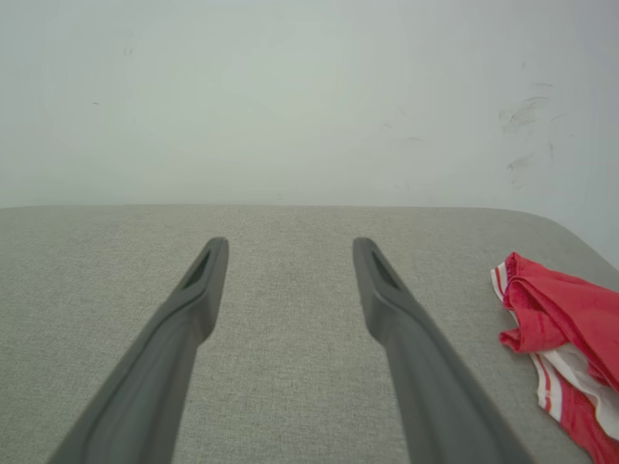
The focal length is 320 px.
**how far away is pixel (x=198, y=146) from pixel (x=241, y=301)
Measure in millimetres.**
455 mm

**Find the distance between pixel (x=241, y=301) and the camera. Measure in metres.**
0.322 m

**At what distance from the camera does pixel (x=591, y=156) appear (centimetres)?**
60.9 cm

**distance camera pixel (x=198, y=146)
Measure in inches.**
26.0 in

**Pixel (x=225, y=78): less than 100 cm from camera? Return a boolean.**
True

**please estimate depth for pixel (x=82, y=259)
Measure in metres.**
0.393 m

